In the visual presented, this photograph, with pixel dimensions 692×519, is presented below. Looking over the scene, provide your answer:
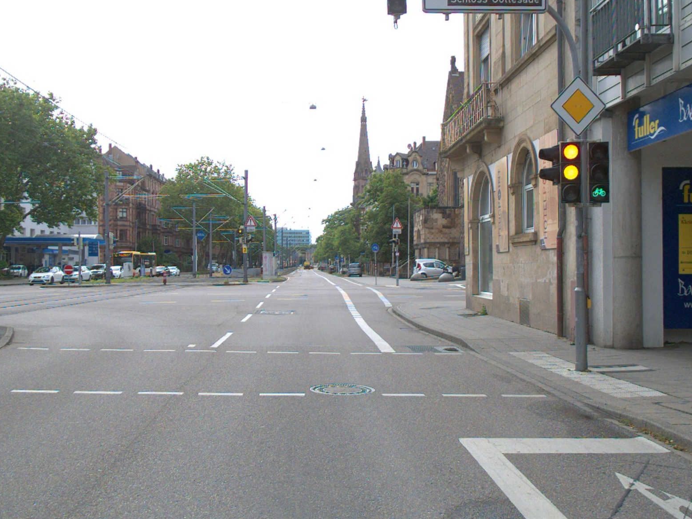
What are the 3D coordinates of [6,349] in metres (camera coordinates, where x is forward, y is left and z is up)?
(11.67, 5.60, -1.42)

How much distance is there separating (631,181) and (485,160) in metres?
7.54

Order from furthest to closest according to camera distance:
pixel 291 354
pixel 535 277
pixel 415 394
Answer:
pixel 535 277 → pixel 291 354 → pixel 415 394

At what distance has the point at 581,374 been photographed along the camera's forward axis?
386 inches

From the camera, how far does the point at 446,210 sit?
72656mm

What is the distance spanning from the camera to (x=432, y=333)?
1661 centimetres

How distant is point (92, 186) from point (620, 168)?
233 ft

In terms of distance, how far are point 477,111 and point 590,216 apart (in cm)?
645

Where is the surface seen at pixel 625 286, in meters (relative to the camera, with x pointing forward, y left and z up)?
(12.29, -4.73, -0.43)

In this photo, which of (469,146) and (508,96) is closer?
(508,96)

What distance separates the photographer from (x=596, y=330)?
504 inches

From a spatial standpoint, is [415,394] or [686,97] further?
[686,97]

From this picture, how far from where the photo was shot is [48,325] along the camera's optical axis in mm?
16486

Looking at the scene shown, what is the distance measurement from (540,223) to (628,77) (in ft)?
13.3

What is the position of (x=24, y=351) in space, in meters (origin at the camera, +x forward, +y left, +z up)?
(11.57, 5.27, -1.43)

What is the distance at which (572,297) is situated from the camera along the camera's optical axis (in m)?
13.3

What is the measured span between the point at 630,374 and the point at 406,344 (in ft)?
15.6

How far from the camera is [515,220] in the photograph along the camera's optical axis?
1691 cm

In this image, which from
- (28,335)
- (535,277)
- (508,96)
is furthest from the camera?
(508,96)

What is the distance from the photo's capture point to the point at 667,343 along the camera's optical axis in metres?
12.6

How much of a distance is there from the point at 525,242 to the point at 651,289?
3.97 m

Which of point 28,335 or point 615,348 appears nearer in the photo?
point 615,348

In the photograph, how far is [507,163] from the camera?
1745 centimetres
